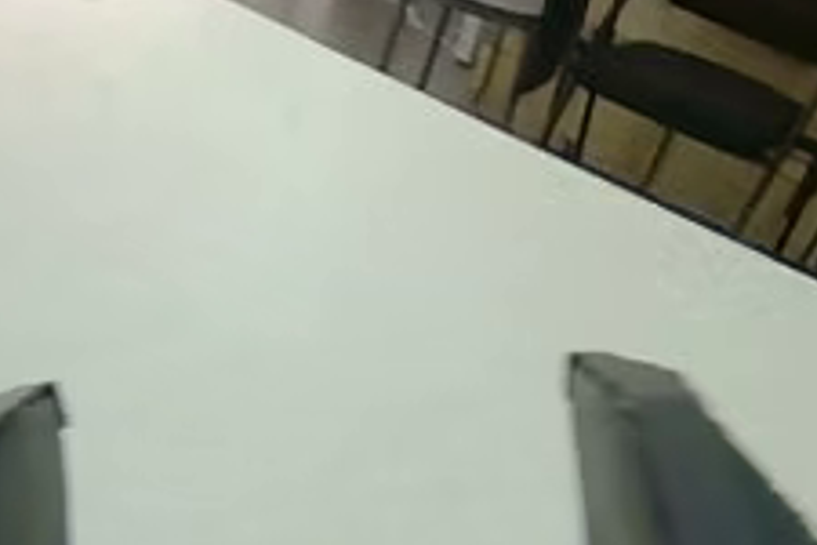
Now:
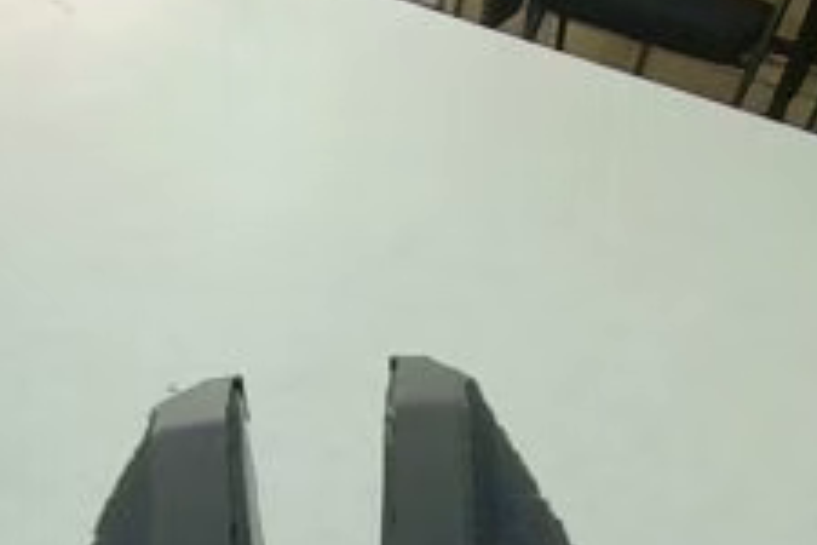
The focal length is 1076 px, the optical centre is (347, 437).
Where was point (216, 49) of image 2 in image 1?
[262, 149]
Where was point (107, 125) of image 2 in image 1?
[148, 234]
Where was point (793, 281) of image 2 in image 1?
out of view
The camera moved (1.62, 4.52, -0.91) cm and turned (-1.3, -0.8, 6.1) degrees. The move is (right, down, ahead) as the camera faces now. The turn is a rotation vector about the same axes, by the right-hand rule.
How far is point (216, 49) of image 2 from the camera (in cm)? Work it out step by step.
Same point in image 1: (262, 149)
Lens distortion: small
Corrected for the turn = (262, 149) rotated by (1.3, 0.8, -6.1) degrees = (245, 133)
Disparity in y = 133 - 49 = 84 px
Pixels from centre = 133 - 437 = -304 px
Depth = (focal length * move down - pixels from centre * move ahead) / disparity = (1076 * 4.52 - (-304) * (-0.91)) / 84 = (4863.52 - 276.64) / 84 = 4586.88 / 84 = 54.6 cm
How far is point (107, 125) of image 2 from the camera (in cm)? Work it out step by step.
Same point in image 1: (148, 234)
Lens distortion: small
Corrected for the turn = (148, 234) rotated by (1.3, 0.8, -6.1) degrees = (141, 231)
Disparity in y = 231 - 125 = 106 px
Pixels from centre = 231 - 437 = -206 px
Depth = (focal length * move down - pixels from centre * move ahead) / disparity = (1076 * 4.52 - (-206) * (-0.91)) / 106 = (4863.52 - 187.46) / 106 = 4676.06 / 106 = 44.1 cm
